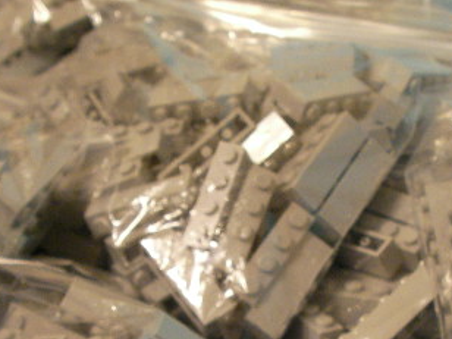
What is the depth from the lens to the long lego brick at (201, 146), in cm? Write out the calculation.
Opposite edges: (159, 178), (244, 110)
Physical span across the view ≈ 3.3 cm
Apparent span = √((244 - 159)² + (178 - 110)²) = 109 px
Focal length ≈ 1030 px
Depth = focal length · physical span / apparent span = 1030 · 3.3 / 109 = 31.2 cm
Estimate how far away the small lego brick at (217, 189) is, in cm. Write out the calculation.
Opposite edges: (237, 143), (195, 249)
Physical span across the view ≈ 3.2 cm
Apparent span = √((237 - 195)² + (249 - 143)²) = 114 px
Depth = focal length · physical span / apparent span = 1030 · 3.2 / 114 = 28.9 cm
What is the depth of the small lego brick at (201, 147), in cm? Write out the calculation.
Opposite edges: (160, 179), (245, 111)
Physical span across the view ≈ 3.3 cm
Apparent span = √((245 - 160)² + (179 - 111)²) = 109 px
Depth = focal length · physical span / apparent span = 1030 · 3.3 / 109 = 31.2 cm
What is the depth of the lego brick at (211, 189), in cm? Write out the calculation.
Opposite edges: (236, 143), (194, 248)
Physical span across the view ≈ 3.2 cm
Apparent span = √((236 - 194)² + (248 - 143)²) = 113 px
Depth = focal length · physical span / apparent span = 1030 · 3.2 / 113 = 29.2 cm
